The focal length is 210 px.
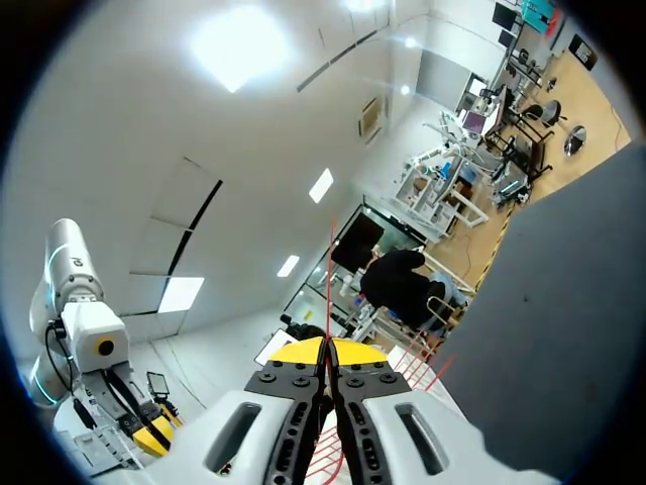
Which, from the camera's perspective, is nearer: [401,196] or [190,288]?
[190,288]

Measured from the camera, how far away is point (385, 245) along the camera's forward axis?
596.7 cm

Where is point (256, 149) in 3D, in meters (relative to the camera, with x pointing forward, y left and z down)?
(2.009, 0.760, -1.042)

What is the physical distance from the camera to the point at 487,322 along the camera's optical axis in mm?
321

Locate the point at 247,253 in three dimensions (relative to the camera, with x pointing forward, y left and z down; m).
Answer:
(3.190, 1.267, 0.096)

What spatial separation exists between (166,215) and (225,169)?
73.5 cm

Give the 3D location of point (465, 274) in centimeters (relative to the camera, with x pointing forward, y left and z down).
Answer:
(222.4, -170.0, 33.7)

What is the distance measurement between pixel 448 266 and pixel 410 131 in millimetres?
3598

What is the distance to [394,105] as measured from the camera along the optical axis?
389.6 cm

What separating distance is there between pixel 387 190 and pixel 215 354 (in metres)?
4.83

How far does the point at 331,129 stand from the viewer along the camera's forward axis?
2.90 m

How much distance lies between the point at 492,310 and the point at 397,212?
15.665 ft

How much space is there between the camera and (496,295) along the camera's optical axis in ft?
1.13

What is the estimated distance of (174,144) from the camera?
45.93 inches

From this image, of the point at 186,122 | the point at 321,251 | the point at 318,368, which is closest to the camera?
the point at 318,368

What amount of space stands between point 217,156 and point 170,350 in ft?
8.70

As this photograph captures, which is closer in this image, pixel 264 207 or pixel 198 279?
pixel 198 279

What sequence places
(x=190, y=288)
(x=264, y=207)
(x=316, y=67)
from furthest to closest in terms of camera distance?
(x=264, y=207) → (x=190, y=288) → (x=316, y=67)

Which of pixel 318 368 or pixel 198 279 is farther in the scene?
pixel 198 279

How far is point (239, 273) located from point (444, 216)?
4266 millimetres

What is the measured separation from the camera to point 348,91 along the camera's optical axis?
250.7 cm

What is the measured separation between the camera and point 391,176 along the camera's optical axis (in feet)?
15.38

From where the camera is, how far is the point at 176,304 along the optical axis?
7.112 ft
